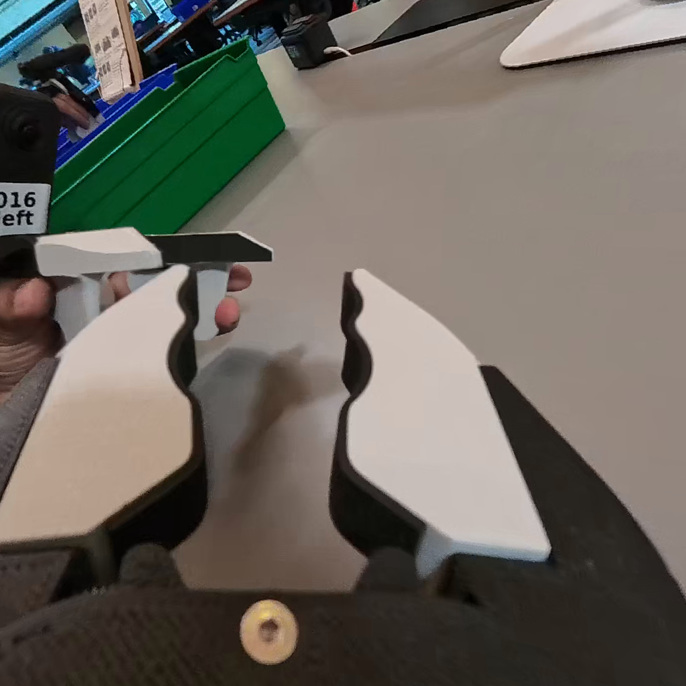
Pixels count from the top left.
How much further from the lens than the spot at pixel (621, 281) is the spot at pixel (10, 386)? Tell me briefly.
The spot at pixel (10, 386) sits 0.056 m further back.
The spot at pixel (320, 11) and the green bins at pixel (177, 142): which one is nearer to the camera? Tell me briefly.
That's the green bins at pixel (177, 142).
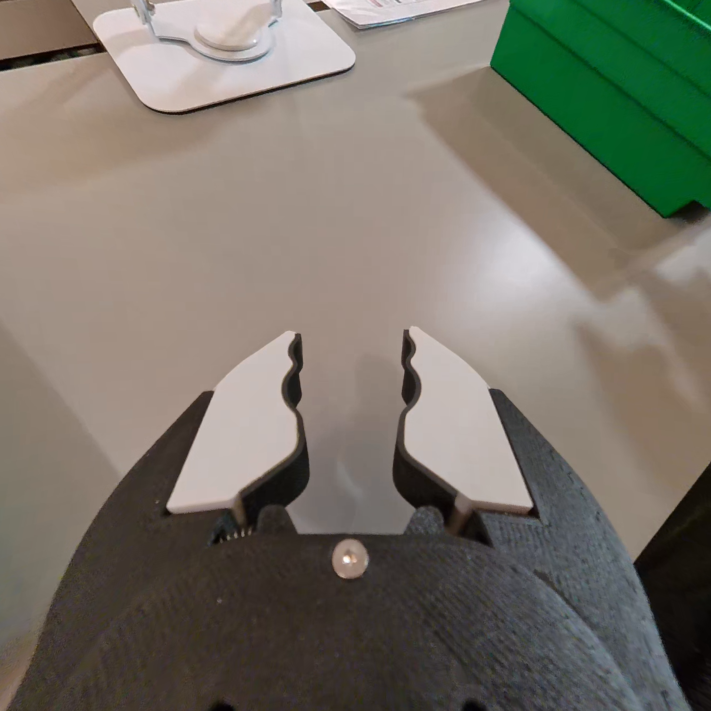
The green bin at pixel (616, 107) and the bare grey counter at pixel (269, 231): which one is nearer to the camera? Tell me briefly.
That's the bare grey counter.
